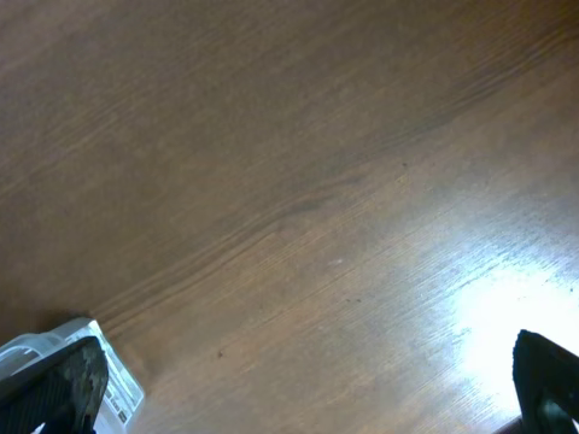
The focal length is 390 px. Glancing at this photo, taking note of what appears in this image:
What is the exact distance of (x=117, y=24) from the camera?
38.5 cm

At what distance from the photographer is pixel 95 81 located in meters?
0.387

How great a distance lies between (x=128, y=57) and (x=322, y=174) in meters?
0.225

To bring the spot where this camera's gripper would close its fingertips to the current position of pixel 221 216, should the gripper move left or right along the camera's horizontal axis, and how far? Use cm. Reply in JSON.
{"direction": "left", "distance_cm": 6.9}

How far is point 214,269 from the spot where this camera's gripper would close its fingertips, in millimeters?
312

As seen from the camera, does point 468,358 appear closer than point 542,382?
No

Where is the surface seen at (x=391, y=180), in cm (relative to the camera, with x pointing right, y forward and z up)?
(10.4, 39.9, 3.8)

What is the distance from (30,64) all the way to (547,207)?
1.788 ft

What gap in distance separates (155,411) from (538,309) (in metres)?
0.416

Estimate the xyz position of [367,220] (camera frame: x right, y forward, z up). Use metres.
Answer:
(0.080, 0.400, -0.003)

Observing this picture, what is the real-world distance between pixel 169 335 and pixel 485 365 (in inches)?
13.10

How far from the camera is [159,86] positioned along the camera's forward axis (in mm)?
388

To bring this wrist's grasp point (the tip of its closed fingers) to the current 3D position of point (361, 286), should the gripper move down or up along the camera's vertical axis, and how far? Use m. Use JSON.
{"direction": "down", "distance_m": 0.037}

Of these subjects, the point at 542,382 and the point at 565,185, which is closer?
the point at 542,382

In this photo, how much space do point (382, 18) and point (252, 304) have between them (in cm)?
31.9

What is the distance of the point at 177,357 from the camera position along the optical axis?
0.400m

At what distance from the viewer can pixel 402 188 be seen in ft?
1.313

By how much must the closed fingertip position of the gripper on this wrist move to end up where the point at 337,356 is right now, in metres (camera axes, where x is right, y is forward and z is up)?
(0.049, 0.311, -0.110)

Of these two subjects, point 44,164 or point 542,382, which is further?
point 44,164

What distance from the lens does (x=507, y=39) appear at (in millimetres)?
398

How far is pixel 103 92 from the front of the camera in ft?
1.270

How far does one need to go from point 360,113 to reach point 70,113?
0.288 metres

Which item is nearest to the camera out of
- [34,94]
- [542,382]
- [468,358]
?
[542,382]

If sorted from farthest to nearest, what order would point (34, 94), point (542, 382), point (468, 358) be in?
point (468, 358) > point (34, 94) > point (542, 382)

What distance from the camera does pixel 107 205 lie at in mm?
391

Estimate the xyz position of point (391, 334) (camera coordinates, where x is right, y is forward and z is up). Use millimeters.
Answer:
(106, 407, -123)

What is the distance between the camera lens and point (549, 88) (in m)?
0.401
